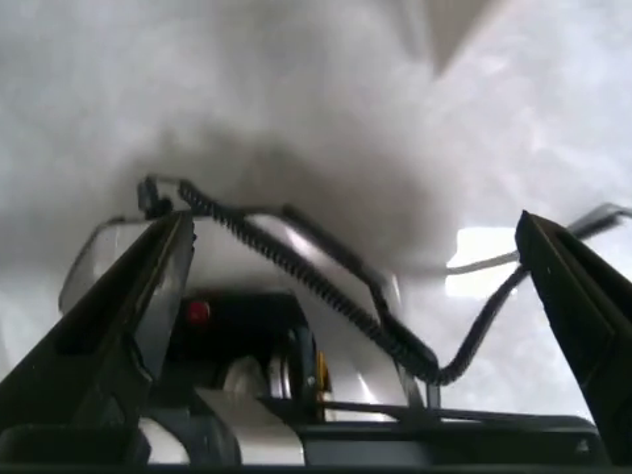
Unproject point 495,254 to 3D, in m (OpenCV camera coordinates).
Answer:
(0.297, 0.029, 0.701)

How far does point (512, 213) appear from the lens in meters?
0.675

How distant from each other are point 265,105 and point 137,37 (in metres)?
0.255

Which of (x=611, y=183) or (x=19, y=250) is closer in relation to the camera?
(x=611, y=183)

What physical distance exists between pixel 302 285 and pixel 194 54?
461 mm

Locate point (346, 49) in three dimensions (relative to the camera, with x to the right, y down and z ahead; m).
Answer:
(0.049, -0.295, 0.671)

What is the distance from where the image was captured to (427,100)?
664mm

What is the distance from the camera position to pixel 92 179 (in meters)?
0.813

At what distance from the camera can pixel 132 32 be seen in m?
0.738

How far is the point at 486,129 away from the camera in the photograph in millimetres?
655

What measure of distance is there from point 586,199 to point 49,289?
102.1 cm

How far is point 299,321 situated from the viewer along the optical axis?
1.736 ft

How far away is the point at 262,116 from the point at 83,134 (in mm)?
347

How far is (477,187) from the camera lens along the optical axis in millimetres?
678

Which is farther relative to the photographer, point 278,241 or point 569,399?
point 569,399

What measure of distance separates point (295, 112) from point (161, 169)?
26.6 centimetres

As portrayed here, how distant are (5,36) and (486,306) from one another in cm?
98.4

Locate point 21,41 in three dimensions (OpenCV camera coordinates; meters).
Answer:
(-0.534, -0.356, 0.785)

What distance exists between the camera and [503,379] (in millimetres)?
763

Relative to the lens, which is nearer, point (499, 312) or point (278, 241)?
point (278, 241)

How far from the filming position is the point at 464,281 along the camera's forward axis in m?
0.725
